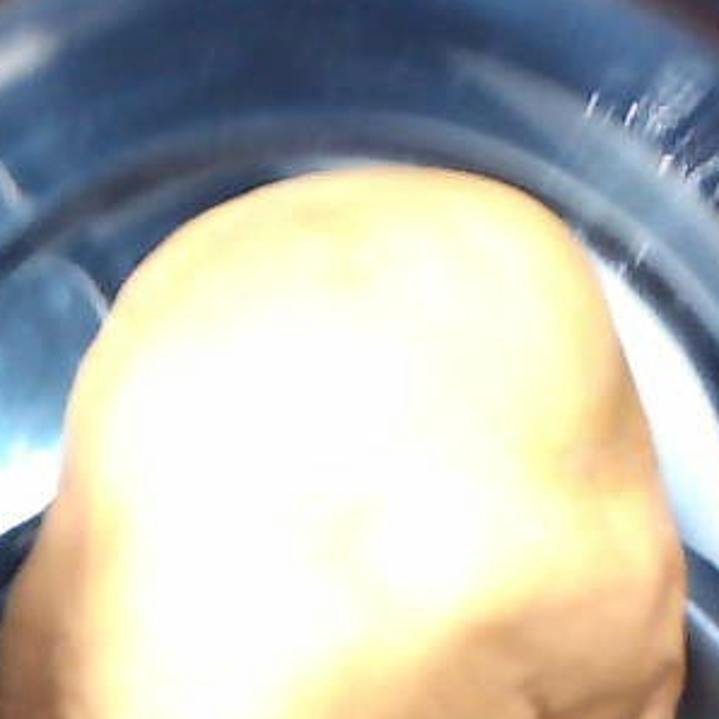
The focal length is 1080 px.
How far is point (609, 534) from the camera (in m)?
0.08
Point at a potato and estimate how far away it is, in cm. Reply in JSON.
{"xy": [348, 563], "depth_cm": 7.7}
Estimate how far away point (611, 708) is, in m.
0.08
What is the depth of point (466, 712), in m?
0.08
